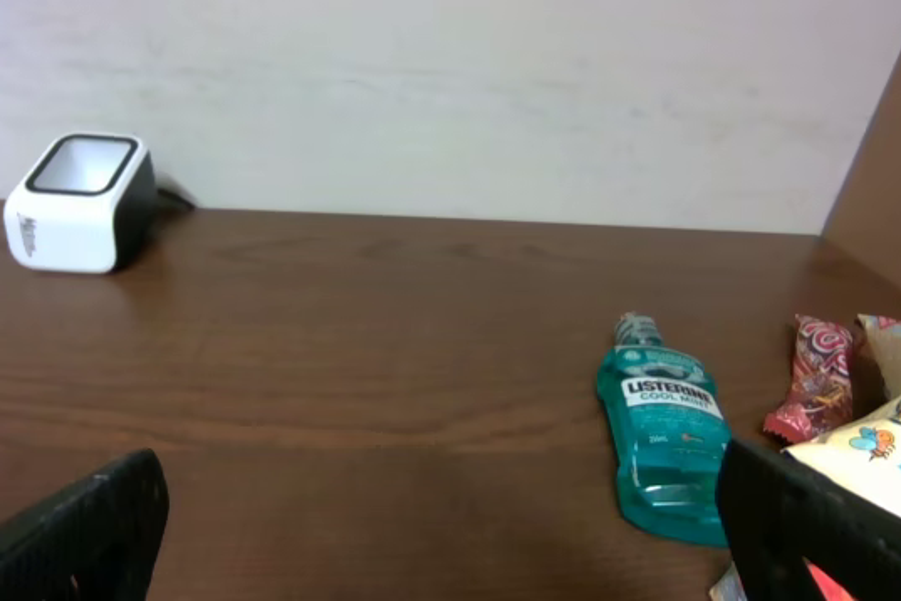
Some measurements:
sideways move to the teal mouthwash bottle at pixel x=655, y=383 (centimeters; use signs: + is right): 13.8
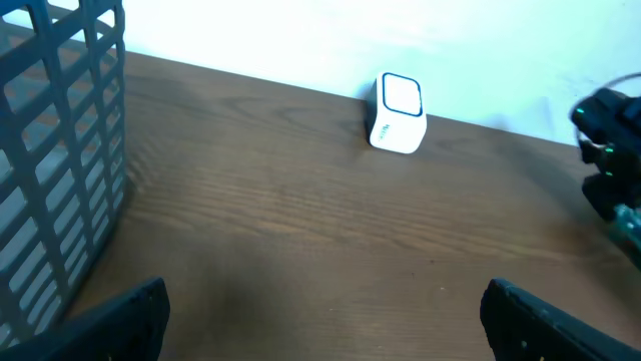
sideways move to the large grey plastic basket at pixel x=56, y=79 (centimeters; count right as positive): -12.8
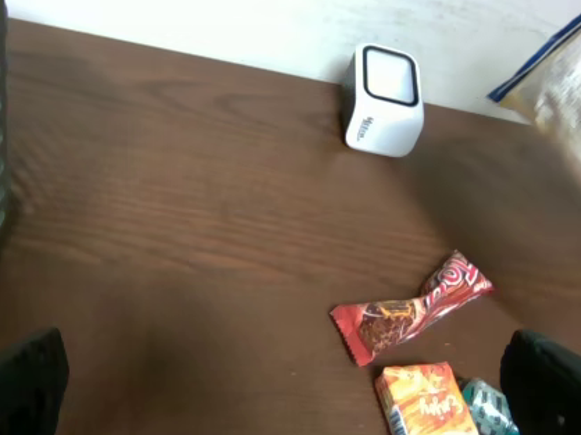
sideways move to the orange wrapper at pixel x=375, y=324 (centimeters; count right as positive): 7.5
